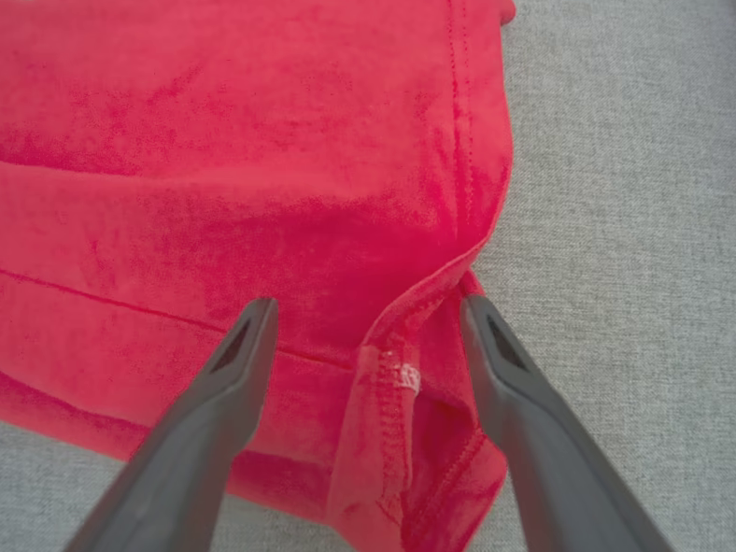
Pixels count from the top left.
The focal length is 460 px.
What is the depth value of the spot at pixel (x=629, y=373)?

14.6cm or so.

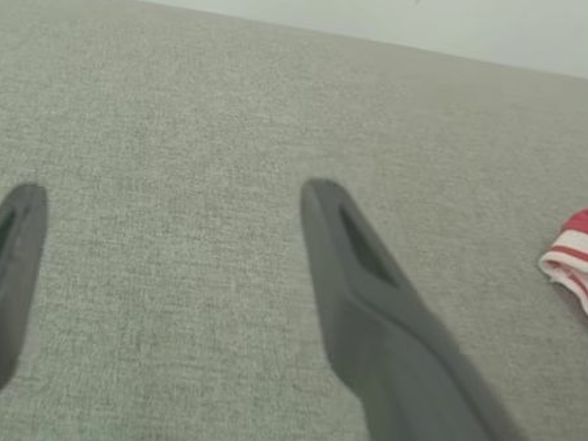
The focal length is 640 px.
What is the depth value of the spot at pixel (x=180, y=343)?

21.1cm or so.

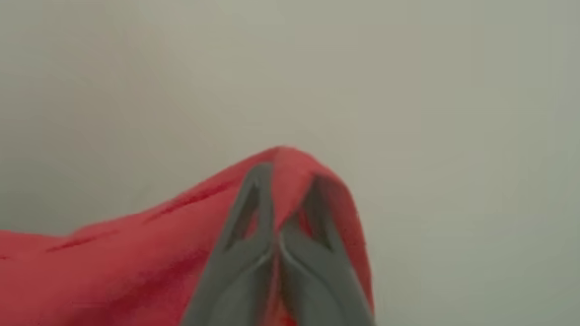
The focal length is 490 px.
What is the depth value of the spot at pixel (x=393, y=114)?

31.8cm or so.

